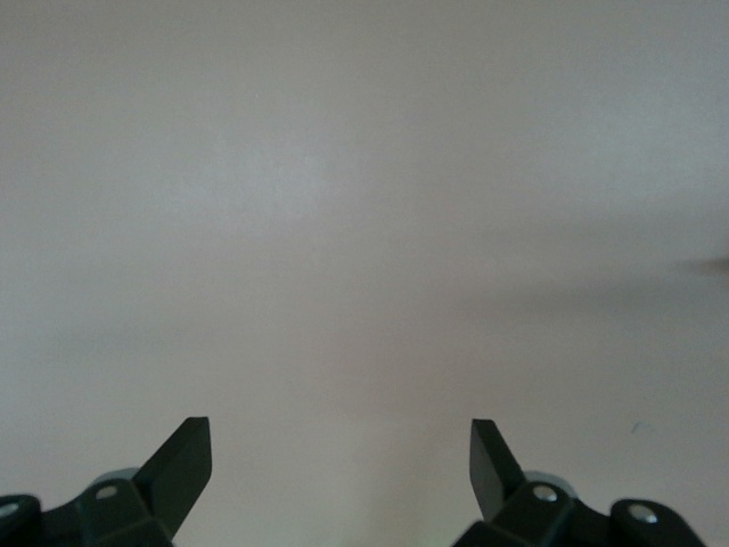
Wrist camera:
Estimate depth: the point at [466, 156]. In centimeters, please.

around 56 centimeters

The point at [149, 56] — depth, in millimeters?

around 581 millimeters

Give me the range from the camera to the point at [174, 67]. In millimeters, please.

around 580 millimeters

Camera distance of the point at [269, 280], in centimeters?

around 62 centimeters

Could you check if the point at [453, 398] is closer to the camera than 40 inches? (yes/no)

yes

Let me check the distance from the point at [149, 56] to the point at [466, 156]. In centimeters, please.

around 44 centimeters

